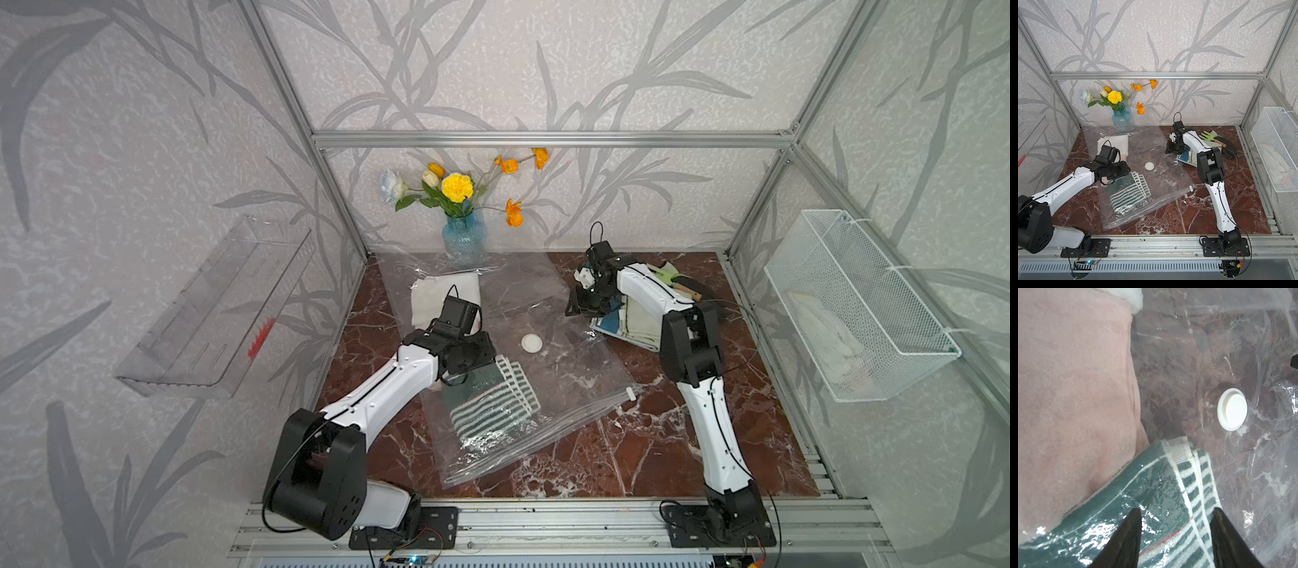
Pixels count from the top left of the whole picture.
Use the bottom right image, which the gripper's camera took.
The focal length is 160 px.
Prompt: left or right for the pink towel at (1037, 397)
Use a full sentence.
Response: In this image, the pink towel at (1037, 397) sits on the gripper's left.

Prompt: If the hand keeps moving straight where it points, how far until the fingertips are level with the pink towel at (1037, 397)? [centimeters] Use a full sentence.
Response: The remaining forward travel before the fingers are even with the pink towel at (1037, 397) is 3.9 cm.

